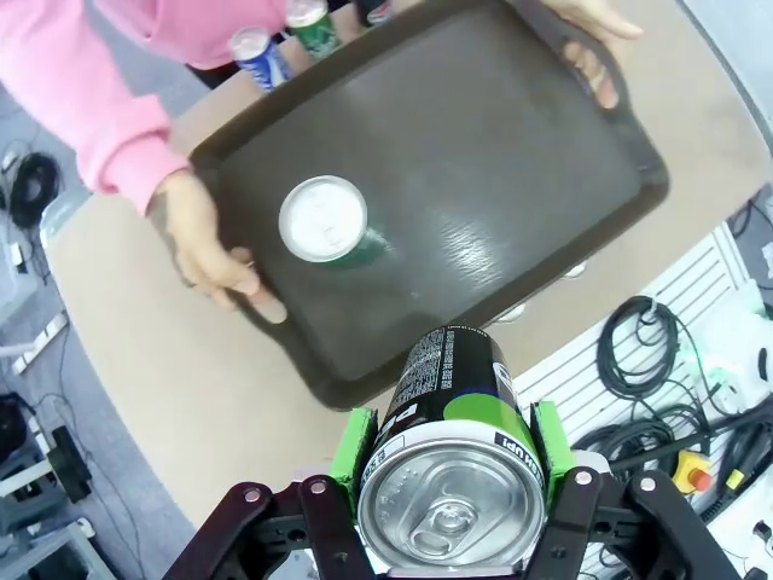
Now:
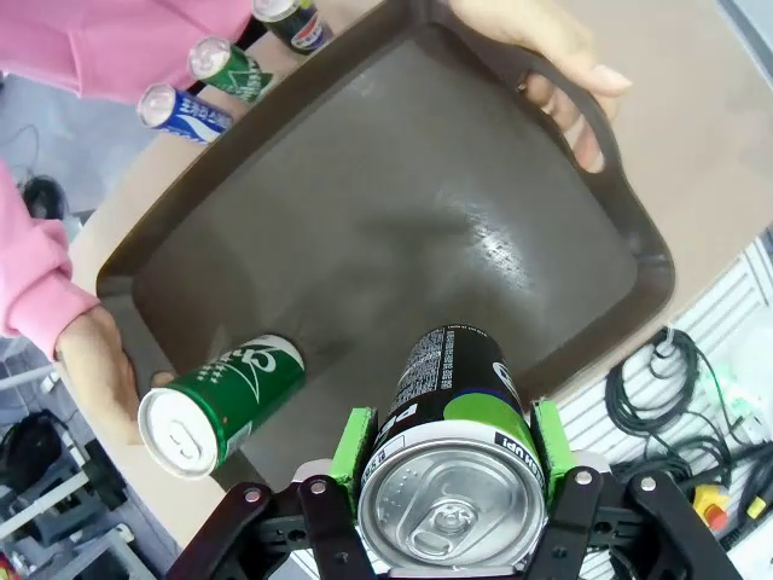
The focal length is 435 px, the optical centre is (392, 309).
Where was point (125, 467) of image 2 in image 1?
[129, 409]
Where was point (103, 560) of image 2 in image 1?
[60, 555]
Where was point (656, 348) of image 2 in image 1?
[641, 317]
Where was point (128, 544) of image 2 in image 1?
[89, 539]
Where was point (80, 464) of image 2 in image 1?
[44, 452]
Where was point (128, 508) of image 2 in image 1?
[91, 501]
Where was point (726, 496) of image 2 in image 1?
[707, 461]
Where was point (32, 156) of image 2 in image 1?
[31, 133]
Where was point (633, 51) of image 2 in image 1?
[629, 62]
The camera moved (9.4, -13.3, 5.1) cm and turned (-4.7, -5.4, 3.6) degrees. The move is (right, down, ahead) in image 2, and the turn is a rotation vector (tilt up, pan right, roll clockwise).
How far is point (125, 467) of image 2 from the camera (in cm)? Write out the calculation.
Match in image 1: (129, 409)
Lens distortion: too large to triangulate
Depth by eye: about 61.9 cm
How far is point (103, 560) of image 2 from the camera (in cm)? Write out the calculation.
Match in image 1: (60, 555)
Lens distortion: too large to triangulate
Depth by eye: about 162.6 cm
